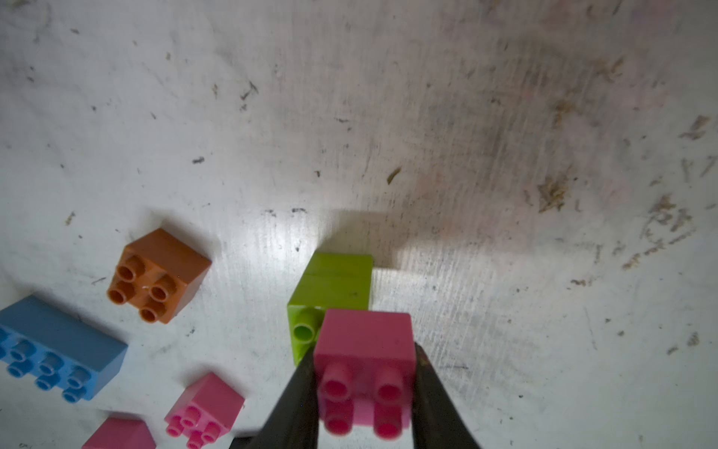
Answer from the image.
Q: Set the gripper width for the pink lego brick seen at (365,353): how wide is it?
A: Somewhere near 3.1 centimeters.
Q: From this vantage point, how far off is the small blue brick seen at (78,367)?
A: Somewhere near 14.7 centimeters.
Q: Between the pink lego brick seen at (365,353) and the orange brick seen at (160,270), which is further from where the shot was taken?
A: The orange brick is further.
